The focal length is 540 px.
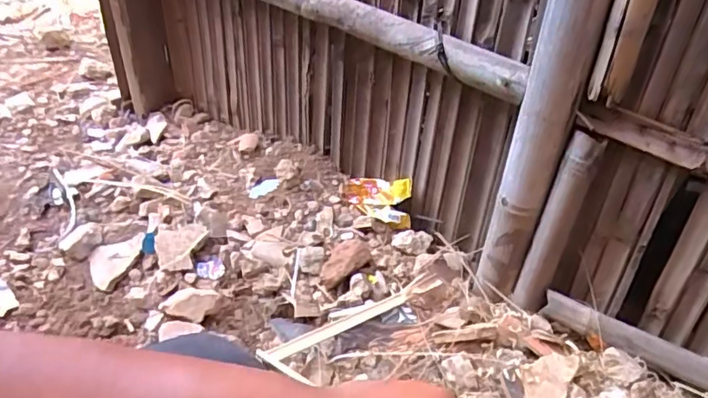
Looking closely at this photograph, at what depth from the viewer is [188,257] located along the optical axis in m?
0.99

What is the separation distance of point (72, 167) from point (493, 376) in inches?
39.26

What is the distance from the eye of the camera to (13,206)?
3.805 ft

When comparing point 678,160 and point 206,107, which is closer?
point 678,160

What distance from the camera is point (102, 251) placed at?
1038 millimetres

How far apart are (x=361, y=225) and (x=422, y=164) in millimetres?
166

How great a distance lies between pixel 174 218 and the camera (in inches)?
41.84

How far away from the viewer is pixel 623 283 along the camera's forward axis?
84.1 centimetres

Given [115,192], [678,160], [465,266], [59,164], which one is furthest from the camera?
[59,164]

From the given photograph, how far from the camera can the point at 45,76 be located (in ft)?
5.11

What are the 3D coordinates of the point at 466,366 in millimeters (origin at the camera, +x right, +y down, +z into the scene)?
(174, 258, 831)

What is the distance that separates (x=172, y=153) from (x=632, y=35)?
0.96 m

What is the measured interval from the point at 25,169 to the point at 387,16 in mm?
886

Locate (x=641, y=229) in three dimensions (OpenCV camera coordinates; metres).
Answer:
(0.433, 0.046, 0.797)

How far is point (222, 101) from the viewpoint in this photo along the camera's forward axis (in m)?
1.40

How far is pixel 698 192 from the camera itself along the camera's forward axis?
0.74 meters

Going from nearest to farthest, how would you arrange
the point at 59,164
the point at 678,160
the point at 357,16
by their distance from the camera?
the point at 678,160, the point at 357,16, the point at 59,164

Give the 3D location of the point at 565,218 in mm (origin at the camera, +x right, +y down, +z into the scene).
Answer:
(324, 31, 818)

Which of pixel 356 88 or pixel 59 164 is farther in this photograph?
pixel 59 164

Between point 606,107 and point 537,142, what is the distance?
4.19 inches

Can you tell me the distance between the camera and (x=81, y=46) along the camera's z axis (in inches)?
67.06

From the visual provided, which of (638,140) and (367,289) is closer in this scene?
(638,140)

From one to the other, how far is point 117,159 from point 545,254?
939 mm
